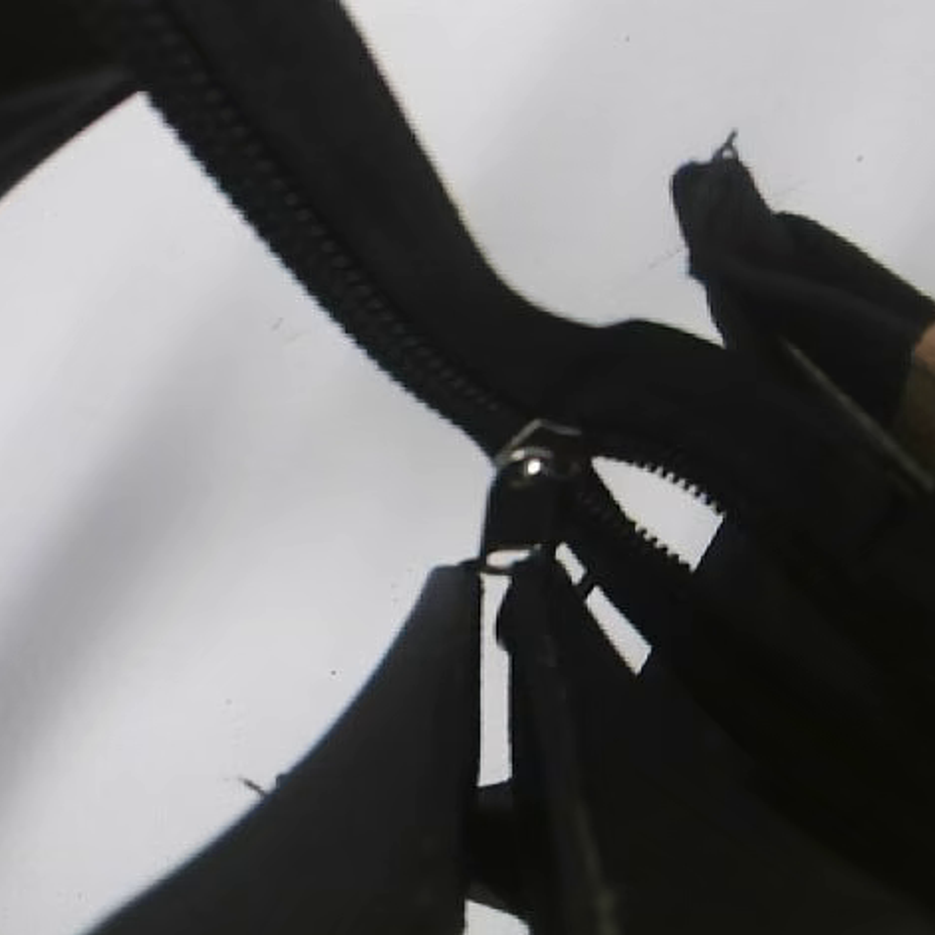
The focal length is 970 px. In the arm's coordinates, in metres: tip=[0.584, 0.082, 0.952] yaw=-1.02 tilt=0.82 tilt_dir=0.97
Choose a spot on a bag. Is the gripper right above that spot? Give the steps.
Bag: pixel (737, 818)
Spot straight below the gripper: (743, 703)
Error right in the picture ≈ 0.035 m
Error up in the picture ≈ -0.017 m
Picture right, in the arm's axes = (cos(yaw), sin(yaw)) = (cos(-1.02), sin(-1.02)) = (0.523, -0.852)
Picture up, in the arm's axes = (-sin(yaw), cos(yaw)) = (0.852, 0.523)
Move = error right · picture right + error up · picture up = 0.035 · (0.523, -0.852) + (-0.017) · (0.852, 0.523) = (0.004, -0.039) m
Target = tip + move = (0.584, 0.082) + (0.004, -0.039) = (0.588, 0.043) m
Length of the move = √(0.004² + (-0.039)²) = 0.039 m
Lined up (within 0.02 m)? 0.039 ≥ 0.02, so no
